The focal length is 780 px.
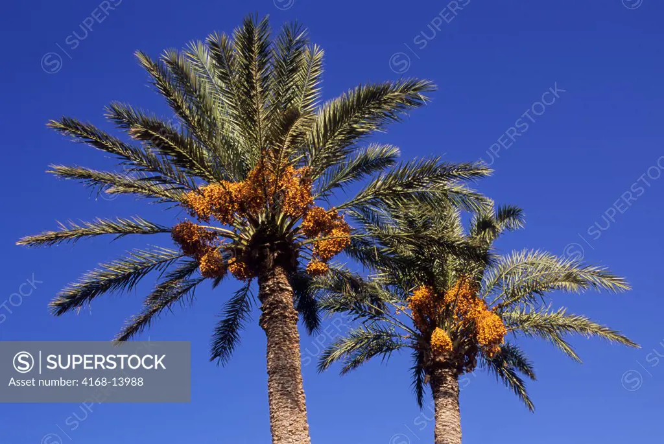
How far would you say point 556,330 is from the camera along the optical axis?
19.9 metres

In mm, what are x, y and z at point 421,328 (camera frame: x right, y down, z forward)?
(2201, 2642, 19297)

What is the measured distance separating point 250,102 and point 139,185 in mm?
2499

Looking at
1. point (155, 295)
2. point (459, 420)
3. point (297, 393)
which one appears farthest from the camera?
point (459, 420)

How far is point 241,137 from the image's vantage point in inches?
577

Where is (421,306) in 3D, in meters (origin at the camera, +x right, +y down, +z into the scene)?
(2.19, 2.05, 19.05)

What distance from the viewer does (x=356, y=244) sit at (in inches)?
601

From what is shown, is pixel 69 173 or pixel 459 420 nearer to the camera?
pixel 69 173

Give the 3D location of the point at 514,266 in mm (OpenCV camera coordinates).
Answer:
(4737, 1161, 20281)

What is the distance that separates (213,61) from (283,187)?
3.22 m

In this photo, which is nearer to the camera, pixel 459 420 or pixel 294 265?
pixel 294 265

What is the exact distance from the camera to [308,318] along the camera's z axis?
18953mm

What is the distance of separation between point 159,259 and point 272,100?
3.50 metres

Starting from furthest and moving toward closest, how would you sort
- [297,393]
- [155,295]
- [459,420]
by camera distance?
[459,420]
[155,295]
[297,393]

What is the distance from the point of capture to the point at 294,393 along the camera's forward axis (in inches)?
499

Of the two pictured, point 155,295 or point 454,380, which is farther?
point 454,380

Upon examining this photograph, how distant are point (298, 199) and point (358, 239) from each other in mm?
1938

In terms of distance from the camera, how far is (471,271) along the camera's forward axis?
1911 cm

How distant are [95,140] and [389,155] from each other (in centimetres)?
541

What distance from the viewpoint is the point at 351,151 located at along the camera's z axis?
1408cm

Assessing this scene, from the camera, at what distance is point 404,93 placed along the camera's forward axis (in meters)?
13.4

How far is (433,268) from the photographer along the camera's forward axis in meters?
18.7

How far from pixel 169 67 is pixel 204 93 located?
29.9 inches
